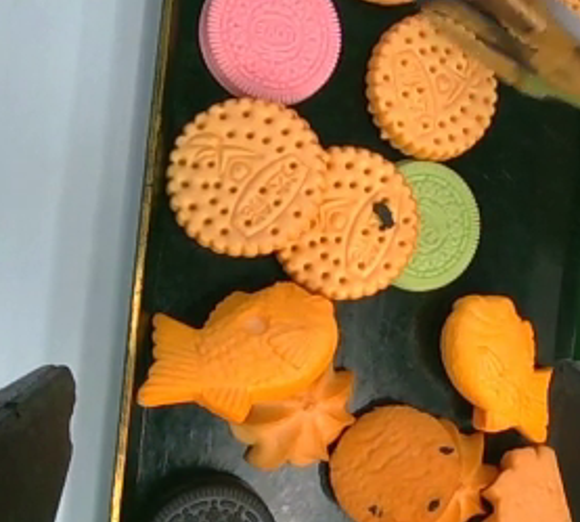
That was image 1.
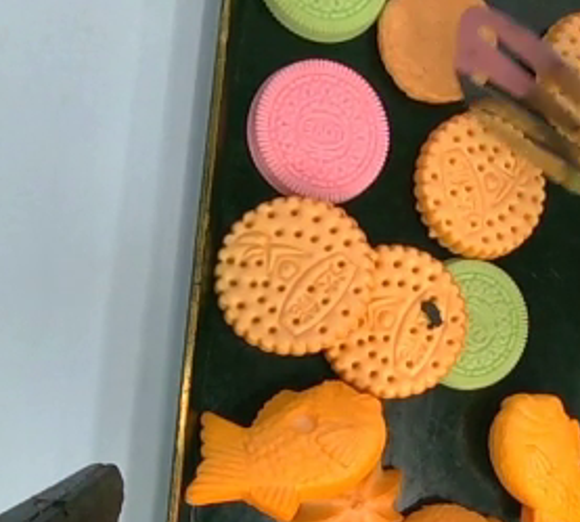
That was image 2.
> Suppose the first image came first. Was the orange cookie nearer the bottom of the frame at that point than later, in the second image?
no
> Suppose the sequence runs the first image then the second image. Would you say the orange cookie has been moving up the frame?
no
